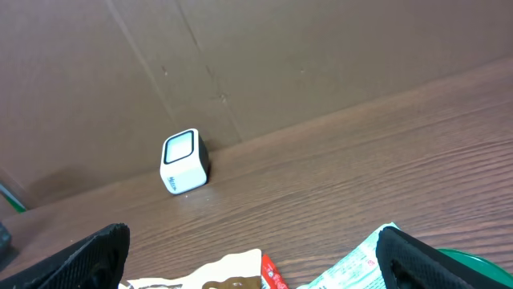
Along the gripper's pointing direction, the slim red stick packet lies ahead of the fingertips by 12.1 cm.
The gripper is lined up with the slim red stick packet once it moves 1.7 cm right and 17.2 cm down.
